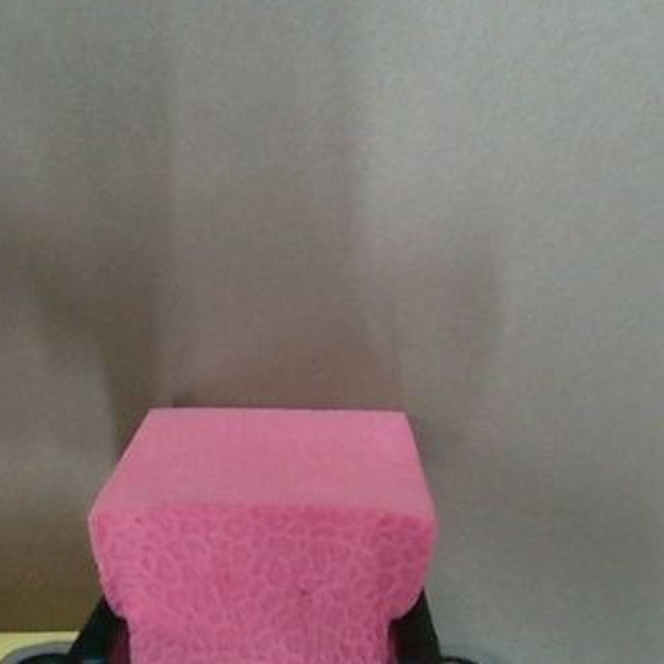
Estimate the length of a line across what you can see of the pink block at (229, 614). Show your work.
Physical size: about 4.8 cm
Opposite edges: (120, 614), (401, 614)
Size in the image = 401 - 120 = 281 px
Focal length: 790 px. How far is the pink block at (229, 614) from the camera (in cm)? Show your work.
Distance = focal length * physical size / size in the image = 790 * 4.8 / 281 = 13.5 cm
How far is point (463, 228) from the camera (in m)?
0.174
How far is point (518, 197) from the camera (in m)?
0.172
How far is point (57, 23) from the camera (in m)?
0.165
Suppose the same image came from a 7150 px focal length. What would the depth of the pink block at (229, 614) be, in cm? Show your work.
Distance = focal length * physical size / size in the image = 7150 * 4.8 / 281 = 122.1 cm
